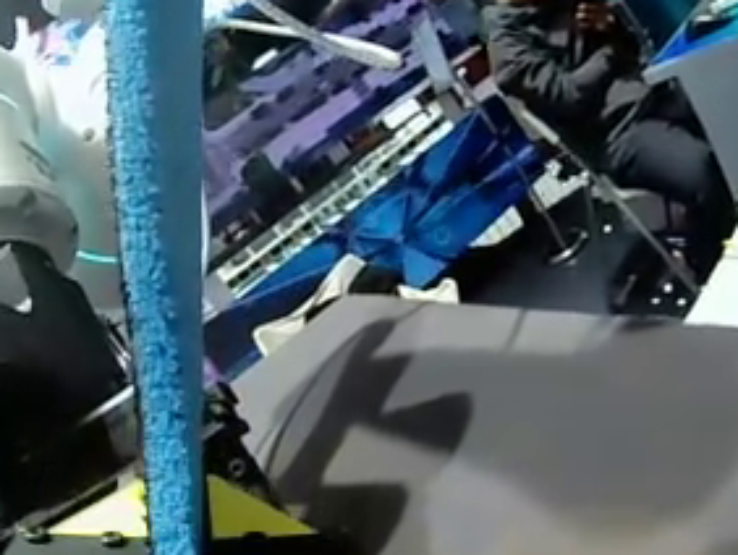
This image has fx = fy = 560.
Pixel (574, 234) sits 2.402 meters from the camera.
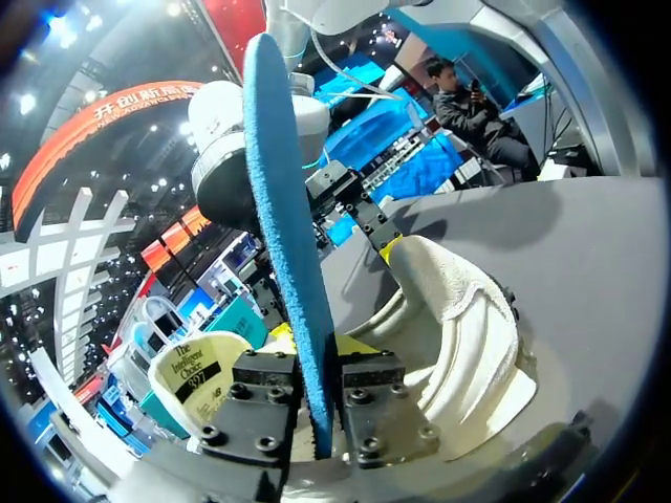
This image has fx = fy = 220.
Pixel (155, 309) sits 4.376 meters from the camera.
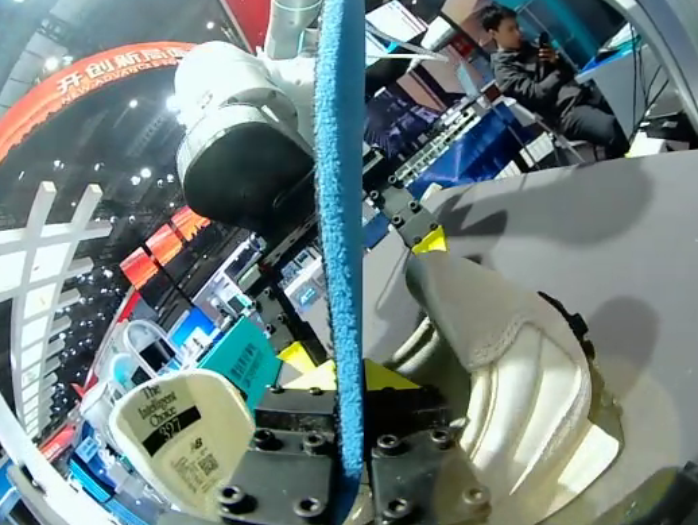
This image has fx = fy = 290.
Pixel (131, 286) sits 5.873 meters from the camera.
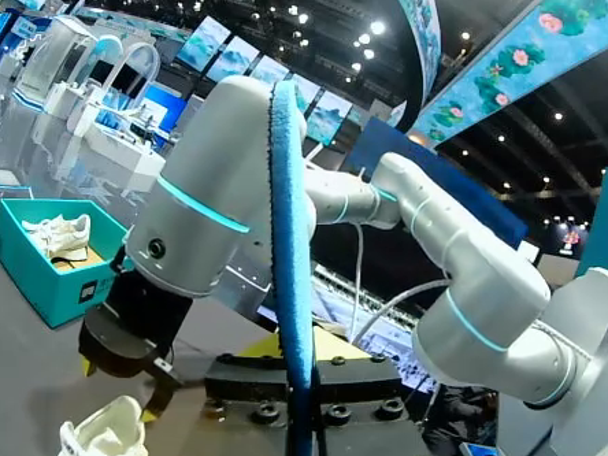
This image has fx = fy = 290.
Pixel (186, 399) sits 0.494 meters from the camera.
